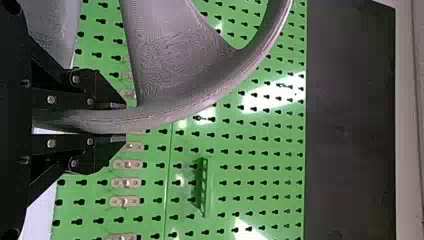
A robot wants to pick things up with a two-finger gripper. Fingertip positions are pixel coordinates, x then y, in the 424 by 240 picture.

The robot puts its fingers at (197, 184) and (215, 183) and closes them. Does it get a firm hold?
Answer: Yes

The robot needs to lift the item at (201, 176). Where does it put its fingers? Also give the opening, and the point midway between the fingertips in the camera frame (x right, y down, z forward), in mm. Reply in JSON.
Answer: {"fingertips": [[195, 183], [216, 184]], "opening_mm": 64, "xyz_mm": [-19, 176, 619]}

